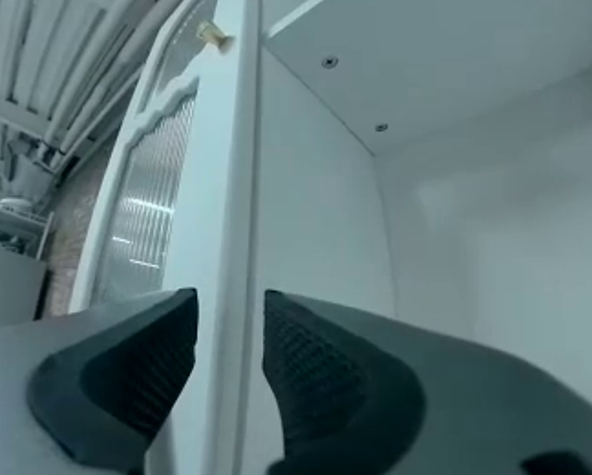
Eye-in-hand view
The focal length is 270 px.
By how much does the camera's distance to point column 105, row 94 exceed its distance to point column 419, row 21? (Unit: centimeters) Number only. 108.5
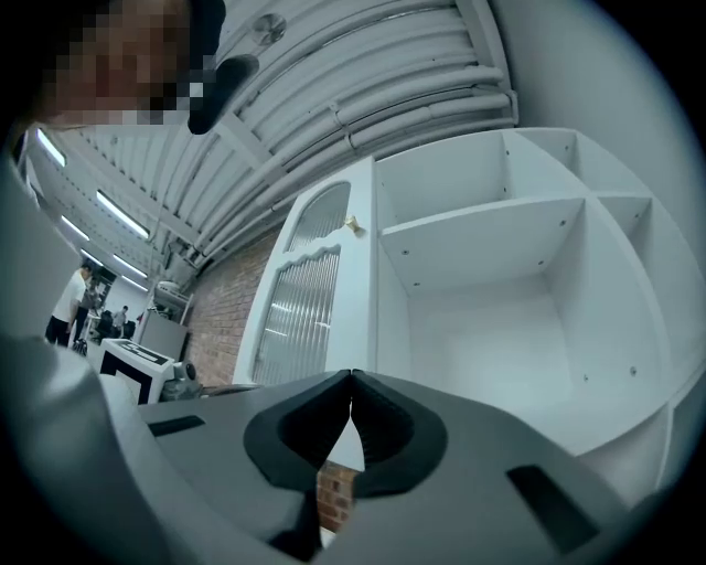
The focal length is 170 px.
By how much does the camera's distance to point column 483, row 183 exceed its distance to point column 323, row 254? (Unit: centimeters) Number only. 9.5
